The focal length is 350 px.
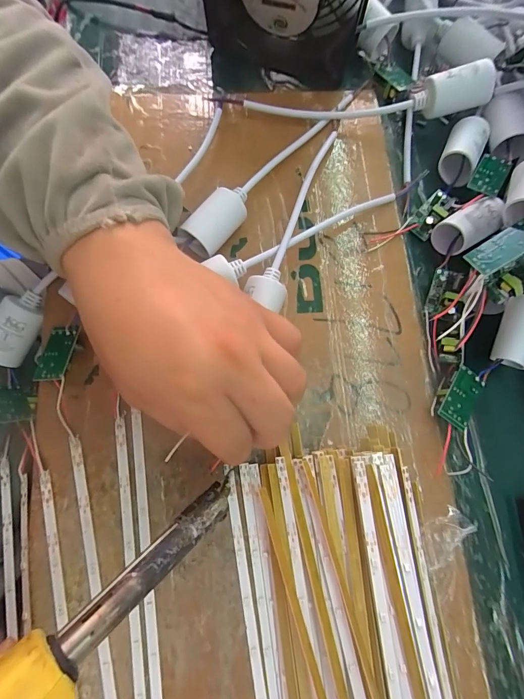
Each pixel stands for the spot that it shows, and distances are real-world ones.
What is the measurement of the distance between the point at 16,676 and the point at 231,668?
12.3 cm

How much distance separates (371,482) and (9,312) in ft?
0.827

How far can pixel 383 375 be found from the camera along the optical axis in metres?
0.237

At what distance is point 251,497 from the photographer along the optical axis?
0.214 meters

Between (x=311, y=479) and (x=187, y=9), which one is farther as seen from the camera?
(x=187, y=9)

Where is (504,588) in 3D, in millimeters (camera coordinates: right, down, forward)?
(146, 144, 208)

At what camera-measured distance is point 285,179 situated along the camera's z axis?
10.58 inches

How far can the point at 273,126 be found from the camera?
11.10 inches

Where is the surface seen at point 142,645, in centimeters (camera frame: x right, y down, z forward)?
(-6.8, 16.7, 19.5)

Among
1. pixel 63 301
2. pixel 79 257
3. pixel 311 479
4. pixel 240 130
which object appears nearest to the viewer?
pixel 79 257

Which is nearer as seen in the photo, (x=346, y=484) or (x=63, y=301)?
(x=346, y=484)

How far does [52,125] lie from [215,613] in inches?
10.76

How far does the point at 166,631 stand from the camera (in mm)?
198

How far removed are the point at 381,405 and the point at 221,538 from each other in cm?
13.2

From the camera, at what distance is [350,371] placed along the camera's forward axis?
0.777 feet

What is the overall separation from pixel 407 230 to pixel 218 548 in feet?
0.835

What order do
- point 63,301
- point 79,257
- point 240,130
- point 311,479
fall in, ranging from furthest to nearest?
point 240,130, point 63,301, point 311,479, point 79,257

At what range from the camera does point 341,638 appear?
0.598 ft

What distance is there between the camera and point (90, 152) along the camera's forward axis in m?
0.170

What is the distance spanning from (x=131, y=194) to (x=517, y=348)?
237 millimetres

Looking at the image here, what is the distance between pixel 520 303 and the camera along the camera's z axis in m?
0.213

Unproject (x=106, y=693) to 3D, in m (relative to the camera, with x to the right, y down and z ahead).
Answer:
(-0.085, 0.187, 0.188)
